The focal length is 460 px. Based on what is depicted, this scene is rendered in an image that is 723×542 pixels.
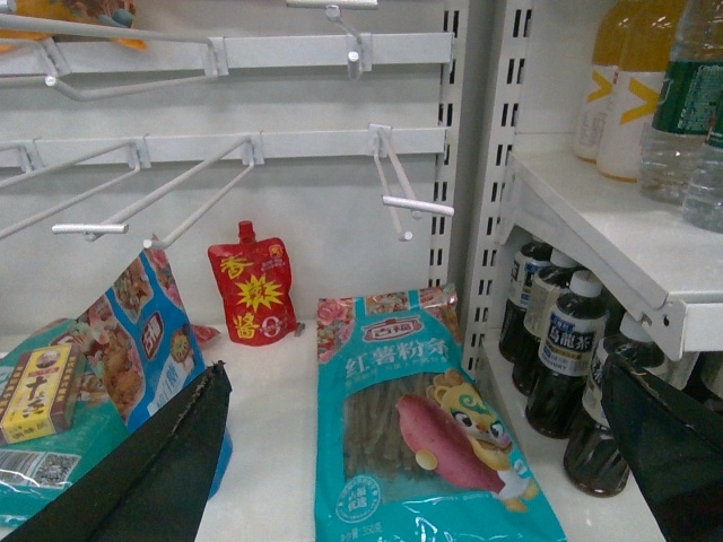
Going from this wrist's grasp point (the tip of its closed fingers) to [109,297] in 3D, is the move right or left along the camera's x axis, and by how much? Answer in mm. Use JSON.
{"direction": "left", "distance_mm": 196}

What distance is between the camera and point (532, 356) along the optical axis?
58.5 cm

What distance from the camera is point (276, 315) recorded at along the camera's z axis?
0.62m

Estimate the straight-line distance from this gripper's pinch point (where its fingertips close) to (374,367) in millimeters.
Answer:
429

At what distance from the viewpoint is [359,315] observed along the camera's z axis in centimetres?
64.0

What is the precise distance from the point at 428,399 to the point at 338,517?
0.14 metres

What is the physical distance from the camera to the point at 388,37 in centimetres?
47.4

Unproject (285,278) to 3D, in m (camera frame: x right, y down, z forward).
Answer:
(-0.114, -0.004, 0.603)

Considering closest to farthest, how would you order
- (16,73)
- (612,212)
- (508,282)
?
(612,212), (16,73), (508,282)

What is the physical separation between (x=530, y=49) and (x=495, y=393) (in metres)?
0.45

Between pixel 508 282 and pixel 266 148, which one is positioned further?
pixel 508 282

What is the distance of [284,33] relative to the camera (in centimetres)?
48.2

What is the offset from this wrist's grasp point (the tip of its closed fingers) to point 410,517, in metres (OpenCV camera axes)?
(0.024, 0.171, 0.266)

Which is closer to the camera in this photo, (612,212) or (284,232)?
(612,212)

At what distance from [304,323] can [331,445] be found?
0.24 meters

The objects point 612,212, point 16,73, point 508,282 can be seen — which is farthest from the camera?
point 508,282

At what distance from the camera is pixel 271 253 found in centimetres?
57.7

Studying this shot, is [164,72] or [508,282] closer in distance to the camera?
[164,72]

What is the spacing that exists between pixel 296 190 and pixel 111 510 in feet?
1.79

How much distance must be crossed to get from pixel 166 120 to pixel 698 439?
572mm

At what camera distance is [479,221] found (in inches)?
24.58

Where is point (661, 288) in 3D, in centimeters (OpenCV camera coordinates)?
(17.9, 0.4, 27.7)

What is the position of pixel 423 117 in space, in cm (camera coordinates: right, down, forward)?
(6.3, -19.9, 54.6)

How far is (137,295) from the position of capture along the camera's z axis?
36.0 centimetres

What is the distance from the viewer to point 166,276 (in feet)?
1.33

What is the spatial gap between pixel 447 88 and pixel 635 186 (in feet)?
0.78

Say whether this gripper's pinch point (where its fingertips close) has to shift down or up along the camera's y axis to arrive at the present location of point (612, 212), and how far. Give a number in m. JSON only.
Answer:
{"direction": "up", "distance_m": 0.082}
